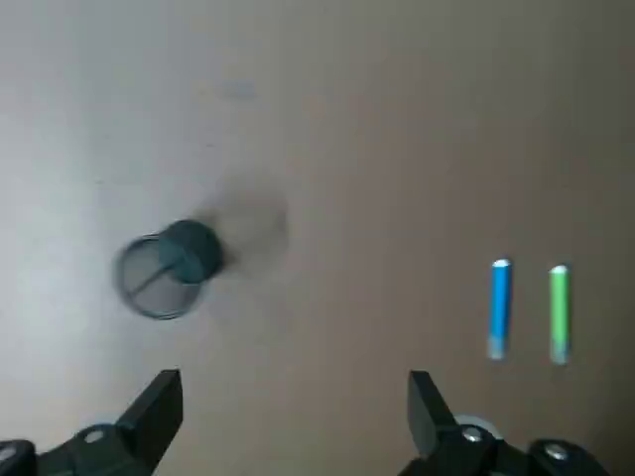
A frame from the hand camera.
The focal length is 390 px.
Query: So in this frame, is the gripper off to the right or the left of the green marker @ (559, 273)?
Result: left
Query: State which way the blue marker @ (501, 268) must move sideways for it to be horizontally centred in the photo.
Result: left
